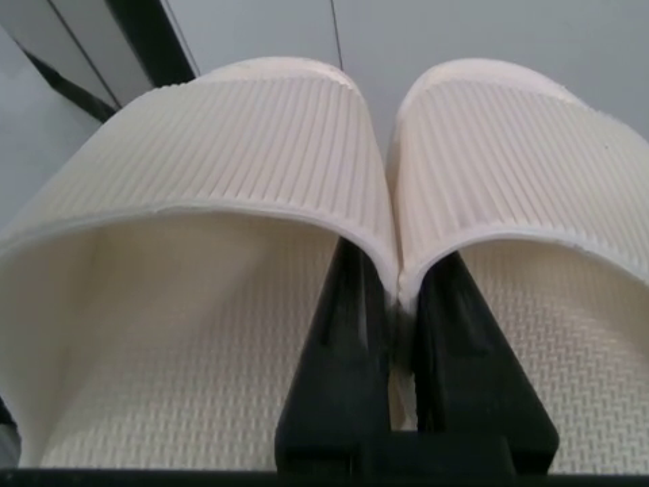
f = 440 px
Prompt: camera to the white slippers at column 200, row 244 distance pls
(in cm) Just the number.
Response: 15.8

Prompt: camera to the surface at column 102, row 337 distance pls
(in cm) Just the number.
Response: 14.6

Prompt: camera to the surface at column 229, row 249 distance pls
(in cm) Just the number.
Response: 15.9

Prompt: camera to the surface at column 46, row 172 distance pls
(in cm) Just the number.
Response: 130.2

